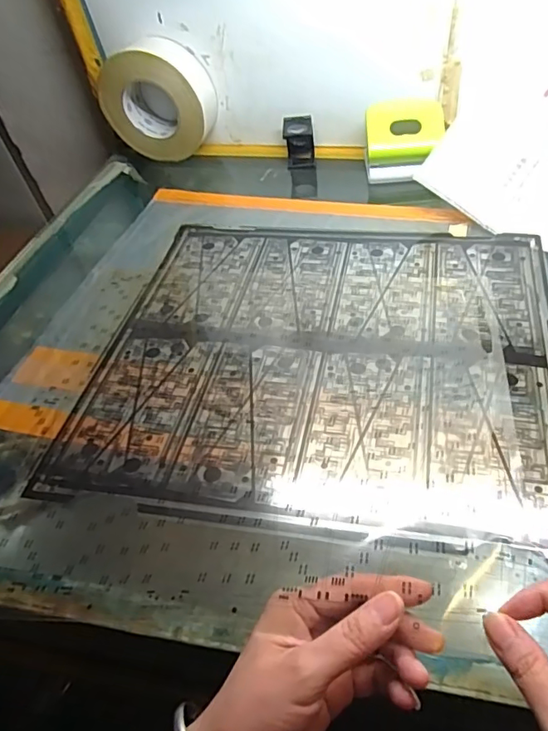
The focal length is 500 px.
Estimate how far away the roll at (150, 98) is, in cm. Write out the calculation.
Opposite edges: (157, 36), (157, 161)
True size ≈ 16.9 cm
Size in pixels = 161 − 36 = 125 px
Distance from the camera = focal length × true size / size in pixels = 500 × 16.9 / 125 = 67.6 cm
